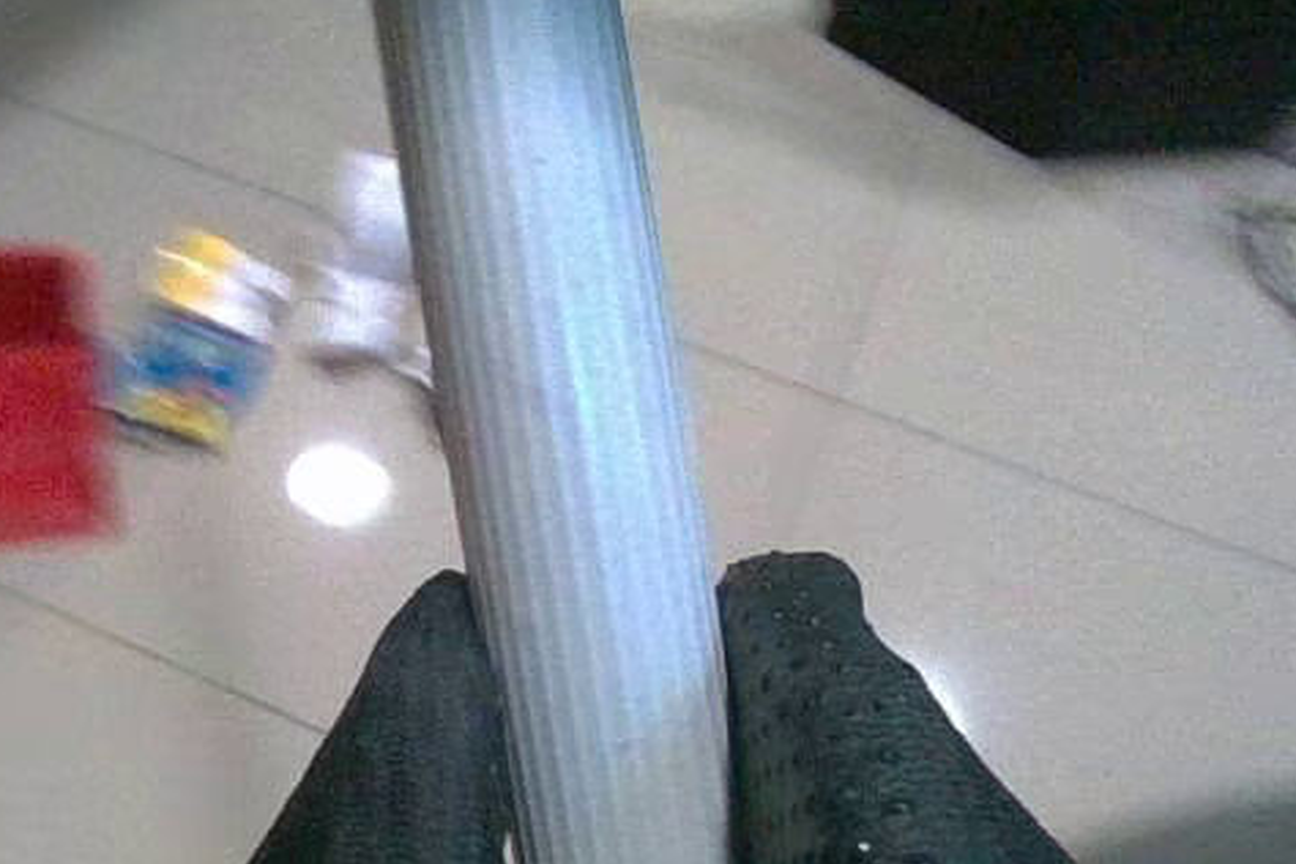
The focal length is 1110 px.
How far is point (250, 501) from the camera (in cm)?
101.8
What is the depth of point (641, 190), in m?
0.091
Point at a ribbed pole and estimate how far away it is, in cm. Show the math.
Pixel: (567, 425)
Edges: (467, 553), (702, 514)
Size in pixels = √((702 − 467)² + (553 − 514)²) = 238 px
Physical size ≈ 2.0 cm
Depth = focal length × physical size / size in pixels = 1110 × 2.0 / 238 = 9.3 cm
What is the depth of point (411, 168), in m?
0.093
